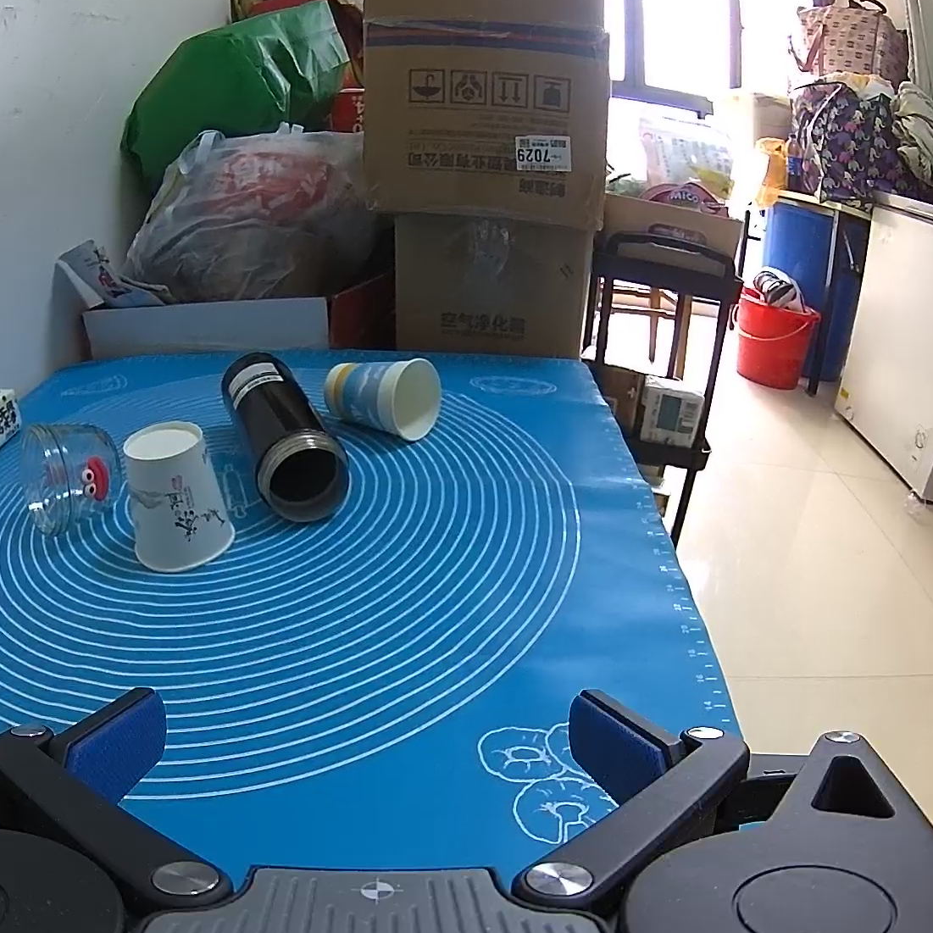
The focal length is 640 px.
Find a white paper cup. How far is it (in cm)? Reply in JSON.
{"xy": [179, 513], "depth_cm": 37.4}
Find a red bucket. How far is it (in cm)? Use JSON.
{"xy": [772, 337], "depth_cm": 185.8}
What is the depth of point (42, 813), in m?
0.07
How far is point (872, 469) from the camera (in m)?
1.48
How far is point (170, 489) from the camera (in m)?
0.36
